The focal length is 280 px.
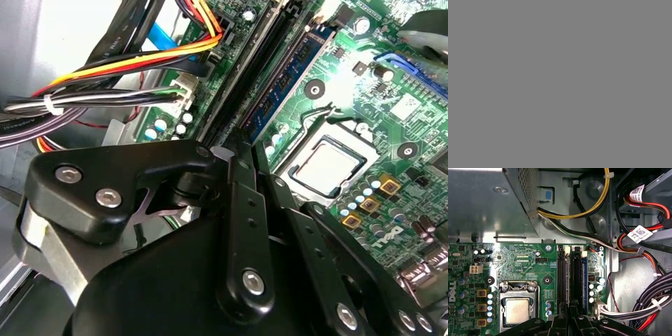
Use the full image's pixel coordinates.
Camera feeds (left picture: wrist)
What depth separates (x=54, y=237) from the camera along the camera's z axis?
2.79 inches

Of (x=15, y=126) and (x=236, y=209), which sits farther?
(x=15, y=126)

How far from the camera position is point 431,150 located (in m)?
0.176

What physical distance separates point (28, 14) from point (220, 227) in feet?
0.615

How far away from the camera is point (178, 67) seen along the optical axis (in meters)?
0.123

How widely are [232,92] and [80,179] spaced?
0.106 metres

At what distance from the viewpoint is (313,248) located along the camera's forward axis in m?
0.086

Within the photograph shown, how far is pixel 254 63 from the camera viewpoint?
15.2 cm

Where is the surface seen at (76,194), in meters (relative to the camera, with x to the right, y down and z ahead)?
(-0.037, 0.007, 0.070)

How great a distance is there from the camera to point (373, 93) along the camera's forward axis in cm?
16.1

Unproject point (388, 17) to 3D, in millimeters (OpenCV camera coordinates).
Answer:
(84, -76, 140)

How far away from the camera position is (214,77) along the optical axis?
0.534ft

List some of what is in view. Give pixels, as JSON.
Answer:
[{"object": "cables", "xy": [105, 77]}]

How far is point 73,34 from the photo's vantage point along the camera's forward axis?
176mm

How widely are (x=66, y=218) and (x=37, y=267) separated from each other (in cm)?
2.9

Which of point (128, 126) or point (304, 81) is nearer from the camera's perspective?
point (304, 81)

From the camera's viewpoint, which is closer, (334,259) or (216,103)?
(334,259)

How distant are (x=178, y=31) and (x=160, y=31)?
45 millimetres
